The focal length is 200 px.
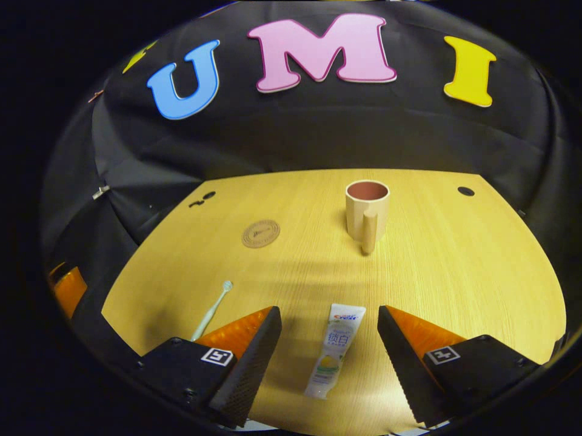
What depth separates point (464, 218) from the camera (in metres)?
0.302

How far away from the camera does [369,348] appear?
6.87 inches

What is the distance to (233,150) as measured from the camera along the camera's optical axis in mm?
629

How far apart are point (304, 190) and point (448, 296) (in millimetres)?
461

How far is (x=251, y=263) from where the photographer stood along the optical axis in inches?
13.94

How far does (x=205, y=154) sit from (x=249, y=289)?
599 millimetres

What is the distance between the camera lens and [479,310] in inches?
5.70

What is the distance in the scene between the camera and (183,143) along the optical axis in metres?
0.606

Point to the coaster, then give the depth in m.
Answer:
[261,233], 0.425 m

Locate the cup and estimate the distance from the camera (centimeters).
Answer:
(367, 210), 27.5 centimeters

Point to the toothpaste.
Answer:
(334,350)

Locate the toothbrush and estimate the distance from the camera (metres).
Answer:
(213, 309), 0.276 metres

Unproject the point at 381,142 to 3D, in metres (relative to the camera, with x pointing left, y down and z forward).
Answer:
(-0.256, -0.260, 0.488)

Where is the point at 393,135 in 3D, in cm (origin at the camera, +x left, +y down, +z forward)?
(-28.5, -27.7, 46.0)

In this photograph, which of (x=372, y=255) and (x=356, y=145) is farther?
(x=356, y=145)

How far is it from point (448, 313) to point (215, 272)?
408 mm

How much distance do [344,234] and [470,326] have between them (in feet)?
0.969

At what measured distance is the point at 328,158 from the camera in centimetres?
58.3

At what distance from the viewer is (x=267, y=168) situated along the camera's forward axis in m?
0.669

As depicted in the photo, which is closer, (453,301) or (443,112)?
(453,301)

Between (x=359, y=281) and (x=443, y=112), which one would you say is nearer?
(x=359, y=281)

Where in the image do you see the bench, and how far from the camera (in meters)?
(454, 266), 0.227 meters
